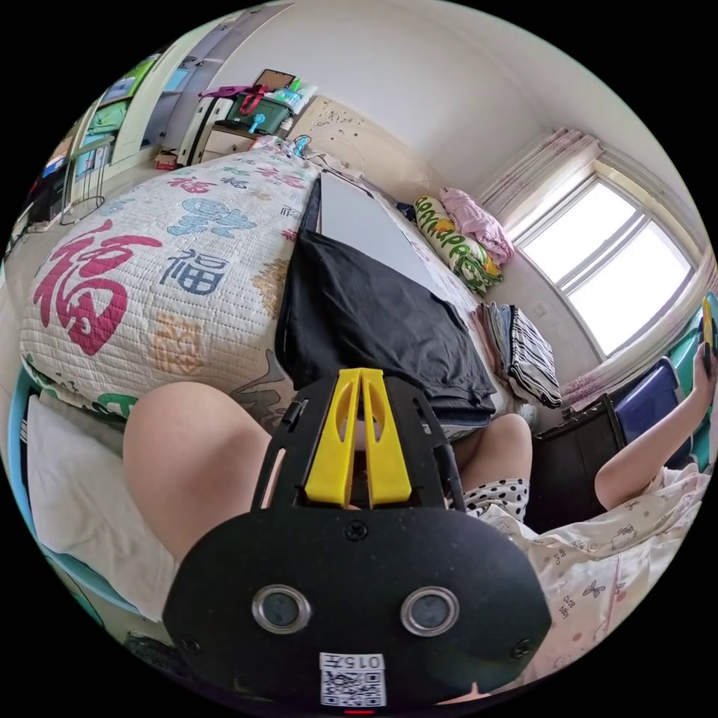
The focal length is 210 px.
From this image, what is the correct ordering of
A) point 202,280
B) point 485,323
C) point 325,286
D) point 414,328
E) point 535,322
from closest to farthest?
point 202,280, point 325,286, point 414,328, point 485,323, point 535,322

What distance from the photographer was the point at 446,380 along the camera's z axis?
0.51 meters

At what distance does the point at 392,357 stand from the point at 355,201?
1.25m

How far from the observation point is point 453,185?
2.22 m

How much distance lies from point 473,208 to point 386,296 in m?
2.10

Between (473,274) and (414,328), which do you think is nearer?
(414,328)

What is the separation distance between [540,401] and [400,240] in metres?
1.14

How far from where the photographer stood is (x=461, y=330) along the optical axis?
76.9 cm

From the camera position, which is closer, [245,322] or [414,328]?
[245,322]

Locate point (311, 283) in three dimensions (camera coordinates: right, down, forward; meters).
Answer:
(-0.100, -0.166, 0.397)

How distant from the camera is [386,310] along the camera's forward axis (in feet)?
1.63

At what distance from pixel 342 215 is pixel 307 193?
0.24 m

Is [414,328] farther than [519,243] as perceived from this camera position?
No

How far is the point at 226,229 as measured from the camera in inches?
14.31

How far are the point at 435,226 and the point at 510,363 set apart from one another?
1.82 meters

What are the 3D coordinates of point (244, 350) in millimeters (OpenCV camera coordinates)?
(-175, -25, 289)

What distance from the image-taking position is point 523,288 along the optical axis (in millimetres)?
1737

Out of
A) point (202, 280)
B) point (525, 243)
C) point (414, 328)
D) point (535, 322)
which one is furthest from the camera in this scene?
point (525, 243)

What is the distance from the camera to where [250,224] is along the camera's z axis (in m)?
0.43

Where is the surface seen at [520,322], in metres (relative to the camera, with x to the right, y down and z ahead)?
(0.898, -0.249, 0.976)

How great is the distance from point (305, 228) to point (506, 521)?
3.075ft

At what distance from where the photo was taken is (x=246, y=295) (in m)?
0.30

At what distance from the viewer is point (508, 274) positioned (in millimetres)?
1879
